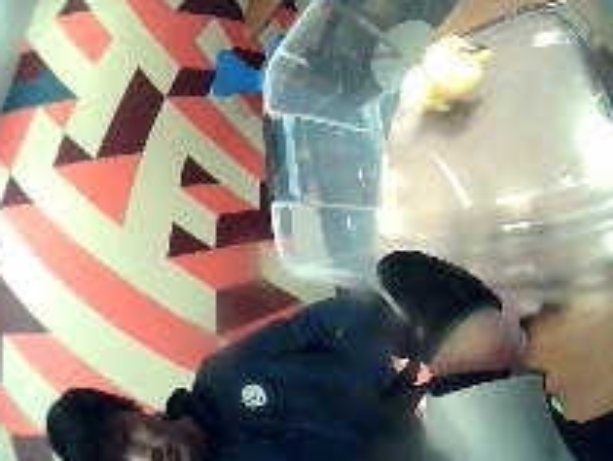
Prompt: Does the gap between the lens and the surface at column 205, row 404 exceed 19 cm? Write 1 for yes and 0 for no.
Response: 1

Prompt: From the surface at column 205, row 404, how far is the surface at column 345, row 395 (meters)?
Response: Estimated: 0.317 m.

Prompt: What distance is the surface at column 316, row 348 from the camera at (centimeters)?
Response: Roughly 53.8 cm.

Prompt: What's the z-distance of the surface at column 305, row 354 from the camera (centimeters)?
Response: It's about 52.0 cm away.

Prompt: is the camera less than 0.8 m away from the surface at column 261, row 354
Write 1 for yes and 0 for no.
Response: 1

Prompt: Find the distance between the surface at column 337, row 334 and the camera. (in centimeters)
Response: 54.5 cm.

